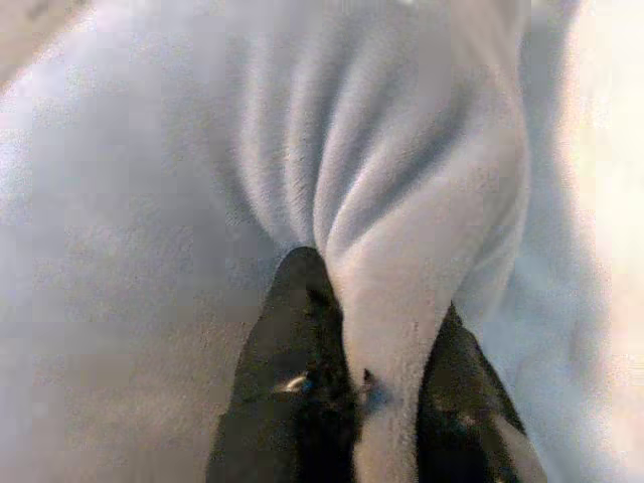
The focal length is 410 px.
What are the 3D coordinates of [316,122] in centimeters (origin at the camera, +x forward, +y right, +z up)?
(8.8, -0.2, 2.5)

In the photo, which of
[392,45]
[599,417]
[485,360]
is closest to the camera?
[485,360]

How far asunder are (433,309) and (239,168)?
0.054 meters

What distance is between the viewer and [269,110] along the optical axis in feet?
0.298

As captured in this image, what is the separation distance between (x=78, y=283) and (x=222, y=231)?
34mm

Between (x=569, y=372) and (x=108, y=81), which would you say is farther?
(x=569, y=372)

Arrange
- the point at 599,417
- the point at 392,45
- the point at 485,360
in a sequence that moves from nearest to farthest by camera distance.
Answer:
the point at 485,360
the point at 392,45
the point at 599,417

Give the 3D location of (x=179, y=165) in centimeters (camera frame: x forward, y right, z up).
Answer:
(9.5, -3.4, 1.7)

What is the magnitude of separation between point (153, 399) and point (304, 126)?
66 mm

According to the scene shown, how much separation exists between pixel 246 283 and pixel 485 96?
0.065m

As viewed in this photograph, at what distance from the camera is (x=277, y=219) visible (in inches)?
3.70

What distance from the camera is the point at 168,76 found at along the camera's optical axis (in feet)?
0.312

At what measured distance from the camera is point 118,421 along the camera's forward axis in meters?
0.084

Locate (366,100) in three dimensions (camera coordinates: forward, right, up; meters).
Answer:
(0.083, 0.008, 0.028)

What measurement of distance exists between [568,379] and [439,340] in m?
0.108

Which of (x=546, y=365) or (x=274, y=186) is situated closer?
(x=274, y=186)

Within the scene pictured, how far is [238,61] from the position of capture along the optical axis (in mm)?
92

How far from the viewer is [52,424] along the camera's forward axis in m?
0.083

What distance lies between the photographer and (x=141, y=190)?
0.312 ft

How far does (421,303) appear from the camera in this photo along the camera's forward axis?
2.55 inches

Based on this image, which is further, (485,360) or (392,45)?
(392,45)

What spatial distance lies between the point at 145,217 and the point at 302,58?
51mm

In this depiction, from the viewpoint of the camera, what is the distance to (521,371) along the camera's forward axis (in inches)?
5.83
